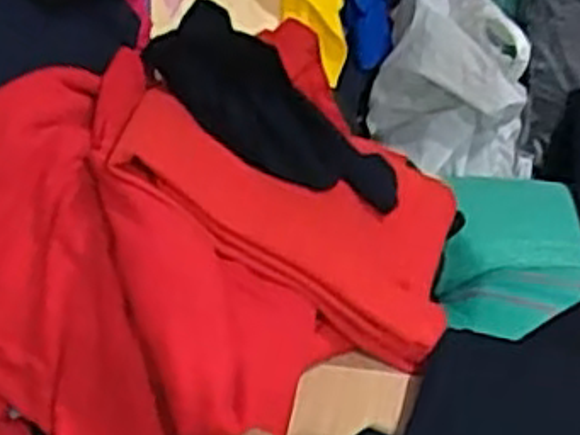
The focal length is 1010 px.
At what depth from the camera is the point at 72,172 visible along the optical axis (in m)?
0.866

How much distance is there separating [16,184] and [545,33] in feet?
3.308

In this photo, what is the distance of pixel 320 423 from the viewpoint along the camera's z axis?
88.2cm

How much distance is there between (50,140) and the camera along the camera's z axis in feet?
2.881

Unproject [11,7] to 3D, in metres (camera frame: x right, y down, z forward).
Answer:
(-0.254, -0.192, 0.908)

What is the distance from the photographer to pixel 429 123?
1487 millimetres

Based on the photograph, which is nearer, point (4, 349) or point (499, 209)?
point (4, 349)

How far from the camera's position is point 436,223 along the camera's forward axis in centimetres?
101.7

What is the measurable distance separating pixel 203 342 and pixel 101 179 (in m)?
0.171

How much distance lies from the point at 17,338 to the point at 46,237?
9.2 centimetres

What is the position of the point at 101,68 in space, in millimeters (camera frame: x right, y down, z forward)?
(-182, -144, 968)

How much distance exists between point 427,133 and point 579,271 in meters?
0.356

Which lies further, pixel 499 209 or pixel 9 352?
pixel 499 209

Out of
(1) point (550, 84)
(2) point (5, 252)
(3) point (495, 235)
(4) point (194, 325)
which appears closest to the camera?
(4) point (194, 325)

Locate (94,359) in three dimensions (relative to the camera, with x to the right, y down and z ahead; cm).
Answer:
(-16.5, 12.0, 83.9)

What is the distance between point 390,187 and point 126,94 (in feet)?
0.965

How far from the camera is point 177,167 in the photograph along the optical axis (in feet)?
3.292

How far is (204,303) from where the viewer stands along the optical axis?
0.793 m

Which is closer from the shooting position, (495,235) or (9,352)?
(9,352)

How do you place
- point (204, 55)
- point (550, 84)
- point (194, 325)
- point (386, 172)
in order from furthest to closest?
point (550, 84) > point (386, 172) > point (204, 55) > point (194, 325)

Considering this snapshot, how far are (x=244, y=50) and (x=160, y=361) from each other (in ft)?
1.112

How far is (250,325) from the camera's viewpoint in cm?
87.1

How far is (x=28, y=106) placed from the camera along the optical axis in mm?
876
